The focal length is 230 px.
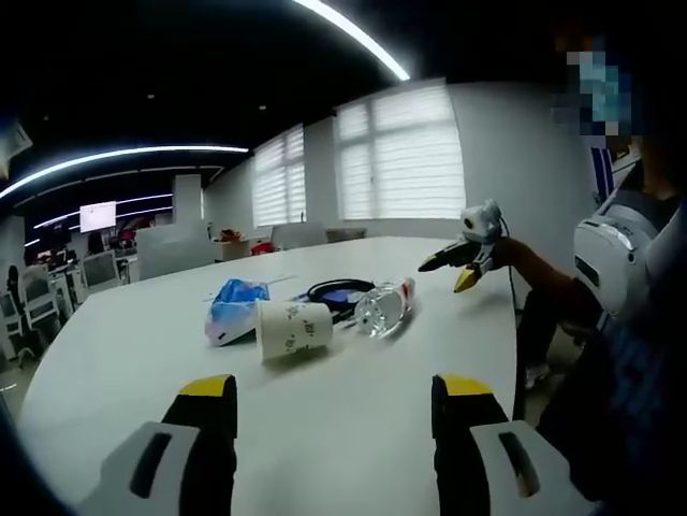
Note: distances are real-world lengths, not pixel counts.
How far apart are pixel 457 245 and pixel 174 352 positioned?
52.8cm

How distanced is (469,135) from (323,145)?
2.020 m

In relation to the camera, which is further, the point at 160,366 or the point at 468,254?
the point at 468,254

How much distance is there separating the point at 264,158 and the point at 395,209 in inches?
114.14

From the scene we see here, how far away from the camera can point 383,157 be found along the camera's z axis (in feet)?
8.102

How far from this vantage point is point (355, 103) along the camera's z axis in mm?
2483

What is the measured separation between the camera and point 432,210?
2.269m

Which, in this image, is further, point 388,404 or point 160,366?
point 160,366

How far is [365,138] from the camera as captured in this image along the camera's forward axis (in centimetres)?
254.8

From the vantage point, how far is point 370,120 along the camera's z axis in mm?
2434

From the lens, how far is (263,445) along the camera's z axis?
0.421 feet

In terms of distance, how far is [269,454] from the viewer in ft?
0.395

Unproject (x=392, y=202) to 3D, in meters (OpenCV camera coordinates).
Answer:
(0.586, -0.831, 2.544)

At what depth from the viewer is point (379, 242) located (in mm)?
1452

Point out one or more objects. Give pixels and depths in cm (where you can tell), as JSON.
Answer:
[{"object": "white round table", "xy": [129, 409]}, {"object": "paper cup", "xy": [293, 329], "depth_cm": 23.2}, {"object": "blue soft pack", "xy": [231, 307], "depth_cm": 26.8}]

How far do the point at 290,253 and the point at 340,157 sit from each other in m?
2.235

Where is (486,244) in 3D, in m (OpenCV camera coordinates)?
(0.271, -0.055, 0.364)

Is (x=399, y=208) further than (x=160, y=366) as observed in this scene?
Yes
